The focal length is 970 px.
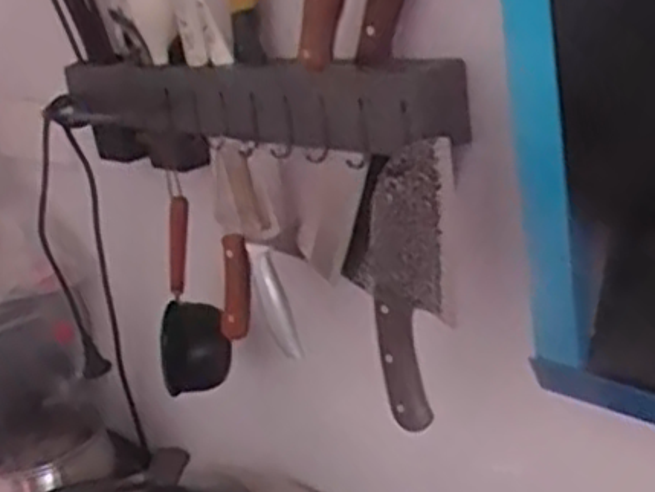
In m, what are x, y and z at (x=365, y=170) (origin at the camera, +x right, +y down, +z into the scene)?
(0.028, -0.056, 0.718)

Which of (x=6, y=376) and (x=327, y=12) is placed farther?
(x=6, y=376)

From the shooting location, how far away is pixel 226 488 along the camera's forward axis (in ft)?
2.766

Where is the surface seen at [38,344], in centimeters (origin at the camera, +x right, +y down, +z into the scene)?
(-36.2, 12.4, 121.1)

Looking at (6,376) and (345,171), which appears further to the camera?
(6,376)

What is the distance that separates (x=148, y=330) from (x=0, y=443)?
0.214m

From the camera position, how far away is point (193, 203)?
2.952 ft

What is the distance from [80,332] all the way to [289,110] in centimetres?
54.4

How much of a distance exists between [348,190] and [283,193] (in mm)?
84

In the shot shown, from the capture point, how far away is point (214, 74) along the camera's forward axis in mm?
851

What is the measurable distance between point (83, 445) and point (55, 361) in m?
0.140

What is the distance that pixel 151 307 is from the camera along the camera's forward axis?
111.9 cm

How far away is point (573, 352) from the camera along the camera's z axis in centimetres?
60.1

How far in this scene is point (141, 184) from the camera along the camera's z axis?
105.5 centimetres

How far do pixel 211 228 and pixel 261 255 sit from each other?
97 mm

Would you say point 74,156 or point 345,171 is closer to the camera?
point 345,171

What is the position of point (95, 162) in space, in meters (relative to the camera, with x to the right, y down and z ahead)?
(-0.246, -0.088, 1.023)

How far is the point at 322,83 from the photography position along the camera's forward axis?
71.8cm

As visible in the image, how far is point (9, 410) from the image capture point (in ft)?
3.902

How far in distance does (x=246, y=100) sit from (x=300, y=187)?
0.317 feet

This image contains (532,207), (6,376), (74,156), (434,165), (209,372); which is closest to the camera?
(532,207)

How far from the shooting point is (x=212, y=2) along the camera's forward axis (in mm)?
824

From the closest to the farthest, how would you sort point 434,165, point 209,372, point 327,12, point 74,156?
point 434,165, point 327,12, point 209,372, point 74,156
